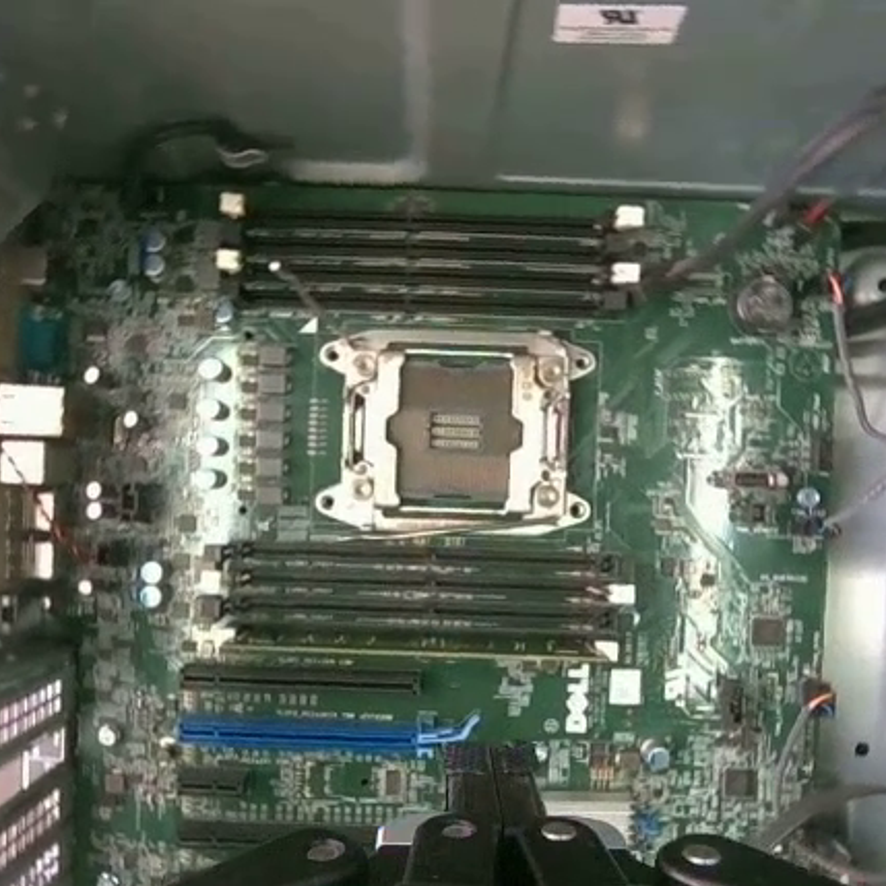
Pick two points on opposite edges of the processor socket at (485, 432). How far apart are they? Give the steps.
Real size ~ 8.4 cm
Opposite edges: (343, 430), (566, 434)
Size in the image = sqrt((566 - 343)**2 + (434 - 430)**2) = 223 px
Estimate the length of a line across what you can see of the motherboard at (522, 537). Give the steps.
Real size ~ 27.5 cm
Opposite edges: (85, 549), (818, 529)
Size in the image = sqrt((818 - 85)**2 + (549 - 529)**2) = 733 px
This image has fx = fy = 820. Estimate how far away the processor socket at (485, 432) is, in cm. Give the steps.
Depth = focal length * real size / size in the image = 820 * 8.4 / 223 = 30.9 cm
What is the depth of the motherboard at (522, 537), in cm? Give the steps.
Depth = focal length * real size / size in the image = 820 * 27.5 / 733 = 30.8 cm
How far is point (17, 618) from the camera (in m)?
0.298
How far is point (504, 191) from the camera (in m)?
0.309
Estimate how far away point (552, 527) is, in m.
0.311
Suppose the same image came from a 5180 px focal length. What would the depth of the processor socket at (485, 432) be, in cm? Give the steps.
Depth = focal length * real size / size in the image = 5180 * 8.4 / 223 = 195.1 cm
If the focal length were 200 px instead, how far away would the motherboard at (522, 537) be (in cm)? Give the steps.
Depth = focal length * real size / size in the image = 200 * 27.5 / 733 = 7.5 cm
